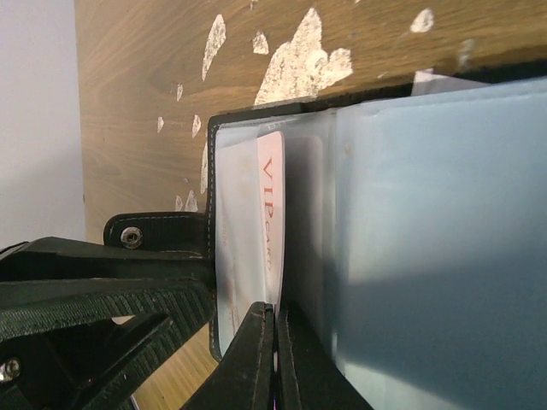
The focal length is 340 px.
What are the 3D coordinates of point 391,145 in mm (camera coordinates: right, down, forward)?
(22, -11, 62)

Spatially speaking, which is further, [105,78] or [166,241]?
[105,78]

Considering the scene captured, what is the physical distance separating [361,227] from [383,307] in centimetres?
1.6

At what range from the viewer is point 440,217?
5.4 cm

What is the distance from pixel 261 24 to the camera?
0.361 ft

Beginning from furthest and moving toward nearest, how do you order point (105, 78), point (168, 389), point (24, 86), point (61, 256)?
point (24, 86) > point (105, 78) > point (168, 389) > point (61, 256)

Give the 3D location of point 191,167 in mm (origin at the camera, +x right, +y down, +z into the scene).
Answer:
(-40, -19, 162)

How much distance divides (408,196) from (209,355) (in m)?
0.136

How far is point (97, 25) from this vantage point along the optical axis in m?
0.325

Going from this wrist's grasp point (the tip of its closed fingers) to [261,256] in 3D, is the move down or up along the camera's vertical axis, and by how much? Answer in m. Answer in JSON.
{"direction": "up", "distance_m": 0.018}

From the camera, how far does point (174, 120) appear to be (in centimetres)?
17.7

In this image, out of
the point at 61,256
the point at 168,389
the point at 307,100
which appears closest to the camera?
the point at 307,100

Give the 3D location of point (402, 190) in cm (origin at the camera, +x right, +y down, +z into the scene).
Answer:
(2.3, -0.3, 6.0)

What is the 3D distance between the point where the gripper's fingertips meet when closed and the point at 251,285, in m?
0.015

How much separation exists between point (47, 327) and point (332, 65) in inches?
4.41

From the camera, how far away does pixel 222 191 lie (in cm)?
12.2

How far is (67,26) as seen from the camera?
1.552 feet

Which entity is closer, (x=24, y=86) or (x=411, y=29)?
(x=411, y=29)

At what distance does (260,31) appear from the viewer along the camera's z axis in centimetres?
11.1

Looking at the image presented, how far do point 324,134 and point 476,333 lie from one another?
0.049 meters

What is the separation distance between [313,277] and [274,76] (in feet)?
0.210

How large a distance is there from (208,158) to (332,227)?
0.079 m

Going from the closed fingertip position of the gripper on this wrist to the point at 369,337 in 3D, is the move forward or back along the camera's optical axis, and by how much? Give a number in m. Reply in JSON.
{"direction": "back", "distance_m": 0.027}

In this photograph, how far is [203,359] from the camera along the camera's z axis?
16.6 centimetres

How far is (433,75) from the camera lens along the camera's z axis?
0.065 meters

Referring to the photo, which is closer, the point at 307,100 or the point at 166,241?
the point at 307,100

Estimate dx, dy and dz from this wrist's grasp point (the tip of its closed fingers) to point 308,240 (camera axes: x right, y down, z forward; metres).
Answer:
(0.008, -0.024, -0.012)
